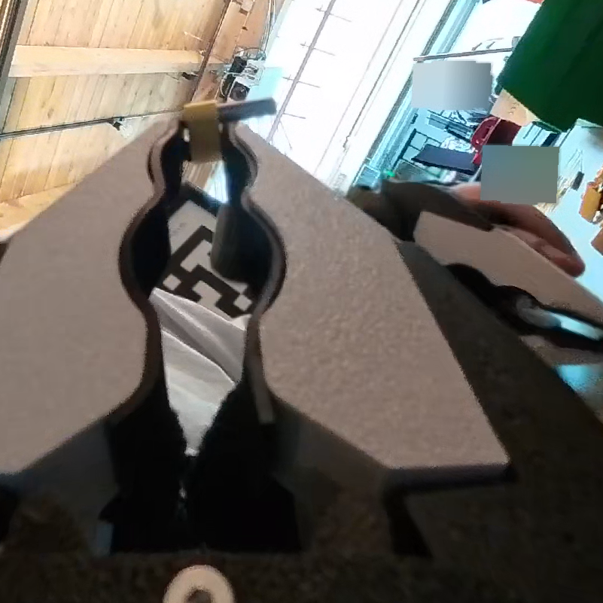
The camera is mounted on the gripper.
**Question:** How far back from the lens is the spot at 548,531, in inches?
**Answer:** 2.7 inches

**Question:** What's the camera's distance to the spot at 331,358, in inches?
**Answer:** 3.2 inches

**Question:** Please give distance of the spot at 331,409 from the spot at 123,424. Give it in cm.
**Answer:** 2.4 centimetres

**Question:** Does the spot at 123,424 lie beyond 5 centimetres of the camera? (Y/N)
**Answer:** Y

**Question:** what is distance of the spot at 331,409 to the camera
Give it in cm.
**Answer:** 7.4 centimetres

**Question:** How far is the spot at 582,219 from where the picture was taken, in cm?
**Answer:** 47.1 centimetres

